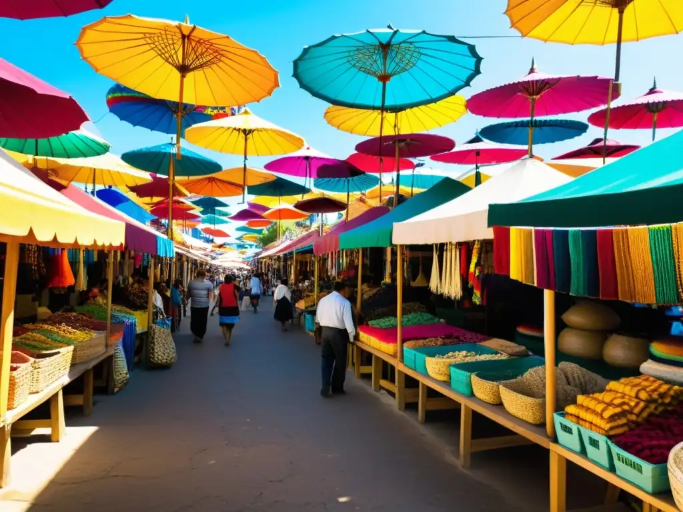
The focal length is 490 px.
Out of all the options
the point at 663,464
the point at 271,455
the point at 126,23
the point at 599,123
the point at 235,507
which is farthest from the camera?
the point at 599,123

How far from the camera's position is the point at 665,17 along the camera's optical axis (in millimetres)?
5773

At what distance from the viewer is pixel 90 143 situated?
7773 mm

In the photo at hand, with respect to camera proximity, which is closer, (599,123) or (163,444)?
(163,444)

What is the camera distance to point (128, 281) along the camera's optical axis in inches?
458

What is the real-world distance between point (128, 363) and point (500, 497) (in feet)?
20.5

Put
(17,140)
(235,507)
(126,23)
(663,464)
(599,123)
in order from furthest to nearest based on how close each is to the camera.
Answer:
(599,123) → (17,140) → (126,23) → (235,507) → (663,464)

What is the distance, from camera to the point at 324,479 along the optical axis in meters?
4.18

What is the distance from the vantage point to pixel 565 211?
9.59ft

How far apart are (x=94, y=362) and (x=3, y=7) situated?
12.5 ft

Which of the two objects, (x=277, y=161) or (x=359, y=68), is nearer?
(x=359, y=68)

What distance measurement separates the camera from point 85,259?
976 cm

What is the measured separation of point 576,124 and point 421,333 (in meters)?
5.71

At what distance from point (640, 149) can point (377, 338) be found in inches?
180

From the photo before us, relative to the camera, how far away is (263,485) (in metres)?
4.03

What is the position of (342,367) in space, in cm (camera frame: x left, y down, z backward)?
(-1, 156, -689)

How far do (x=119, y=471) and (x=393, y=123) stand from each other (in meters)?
8.84

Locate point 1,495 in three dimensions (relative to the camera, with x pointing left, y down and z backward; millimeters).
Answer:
(2607, 1831, -3756)

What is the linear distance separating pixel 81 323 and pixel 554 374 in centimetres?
613

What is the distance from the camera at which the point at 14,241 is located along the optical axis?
11.8 ft

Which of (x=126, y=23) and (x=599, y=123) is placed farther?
(x=599, y=123)

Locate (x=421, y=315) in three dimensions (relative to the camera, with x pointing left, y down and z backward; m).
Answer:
(-1.26, 0.94, -7.69)

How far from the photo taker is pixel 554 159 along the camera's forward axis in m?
10.3
